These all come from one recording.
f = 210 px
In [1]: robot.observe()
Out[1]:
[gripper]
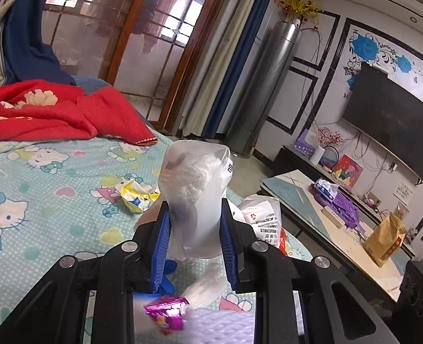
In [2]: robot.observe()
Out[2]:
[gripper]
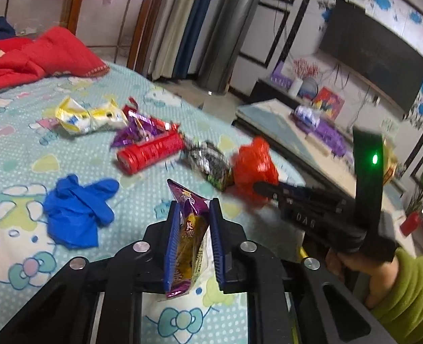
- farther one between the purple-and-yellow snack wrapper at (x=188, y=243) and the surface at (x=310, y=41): The surface at (x=310, y=41)
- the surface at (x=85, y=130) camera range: 241 millimeters
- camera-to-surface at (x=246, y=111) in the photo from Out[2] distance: 977 millimeters
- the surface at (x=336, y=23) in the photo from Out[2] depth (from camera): 1491 millimeters
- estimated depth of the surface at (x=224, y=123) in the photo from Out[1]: 2625 millimeters
